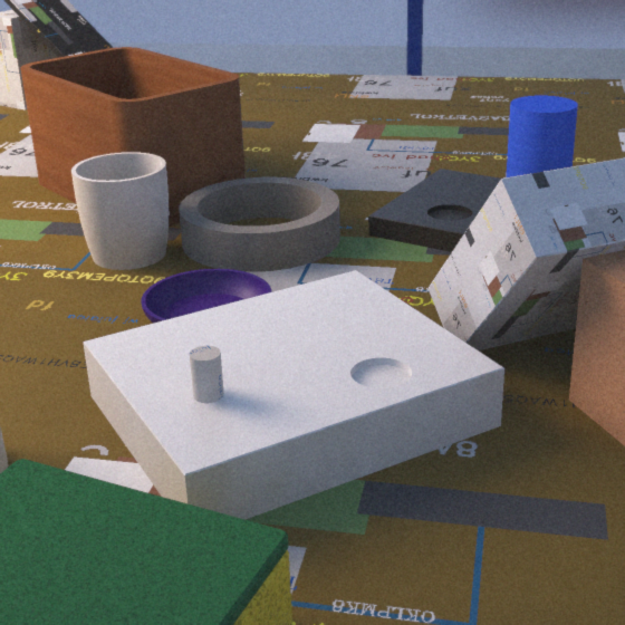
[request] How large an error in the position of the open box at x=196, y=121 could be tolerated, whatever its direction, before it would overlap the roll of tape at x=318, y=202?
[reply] Roughly 11 millimeters
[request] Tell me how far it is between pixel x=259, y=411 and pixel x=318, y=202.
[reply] Roughly 257 millimeters
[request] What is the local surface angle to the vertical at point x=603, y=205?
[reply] Roughly 51°
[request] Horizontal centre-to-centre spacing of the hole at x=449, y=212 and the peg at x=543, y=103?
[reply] Roughly 58 millimeters
